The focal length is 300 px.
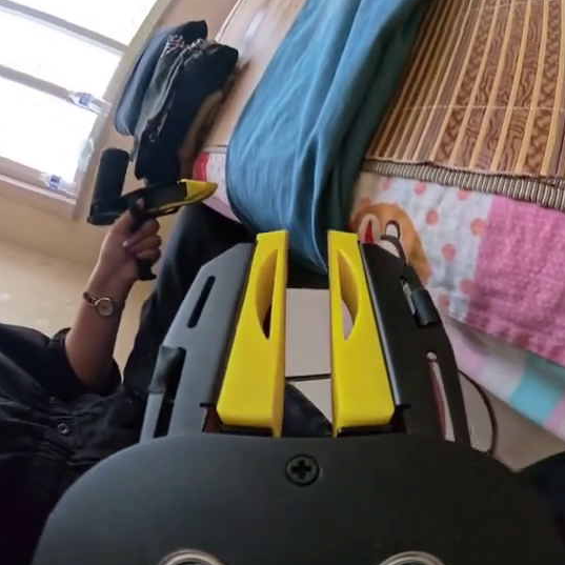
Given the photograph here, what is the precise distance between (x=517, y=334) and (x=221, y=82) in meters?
0.653

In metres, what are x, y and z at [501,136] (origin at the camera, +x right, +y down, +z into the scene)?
(0.118, -0.076, 0.119)

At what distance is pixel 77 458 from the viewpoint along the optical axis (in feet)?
0.808

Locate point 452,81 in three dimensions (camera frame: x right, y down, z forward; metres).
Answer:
(0.115, -0.133, 0.148)

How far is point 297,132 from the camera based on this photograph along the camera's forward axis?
26.9 cm

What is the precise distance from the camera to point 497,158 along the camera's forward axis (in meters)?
0.121

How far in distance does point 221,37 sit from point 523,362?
130.4 centimetres

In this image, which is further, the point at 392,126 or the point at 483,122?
the point at 392,126

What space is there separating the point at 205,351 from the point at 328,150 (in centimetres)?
17.8

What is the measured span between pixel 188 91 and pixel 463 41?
53.7 cm

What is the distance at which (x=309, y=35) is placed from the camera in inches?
12.23

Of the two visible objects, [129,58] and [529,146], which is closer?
[529,146]

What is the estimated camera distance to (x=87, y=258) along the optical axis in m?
1.550

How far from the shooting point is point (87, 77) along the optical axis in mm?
1248

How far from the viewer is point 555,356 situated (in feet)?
0.350

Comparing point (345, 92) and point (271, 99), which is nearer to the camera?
point (345, 92)

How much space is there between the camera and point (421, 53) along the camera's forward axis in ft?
0.573

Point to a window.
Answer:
(38, 42)
